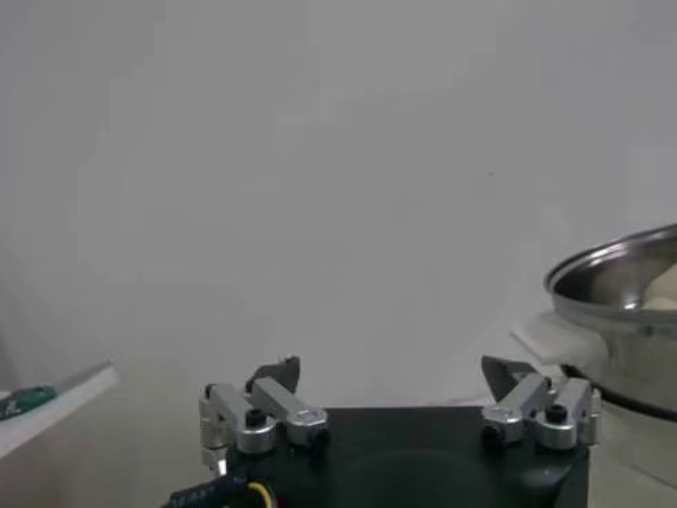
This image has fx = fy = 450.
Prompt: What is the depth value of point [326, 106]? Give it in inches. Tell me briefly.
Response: Point [326, 106] is at a depth of 25.9 inches.

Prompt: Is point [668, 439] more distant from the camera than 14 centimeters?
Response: Yes.

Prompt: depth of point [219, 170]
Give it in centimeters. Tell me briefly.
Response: The estimated depth of point [219, 170] from the camera is 68.2 centimeters.

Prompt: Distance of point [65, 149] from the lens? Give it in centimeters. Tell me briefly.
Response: Seen from the camera, point [65, 149] lies at a depth of 70.0 centimeters.

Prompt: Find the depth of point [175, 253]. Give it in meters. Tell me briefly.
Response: From the viewpoint of this photo, point [175, 253] is 0.703 meters away.

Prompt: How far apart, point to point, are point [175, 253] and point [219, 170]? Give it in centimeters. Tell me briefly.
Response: Going straight from point [175, 253] to point [219, 170] covers 14.3 centimeters.

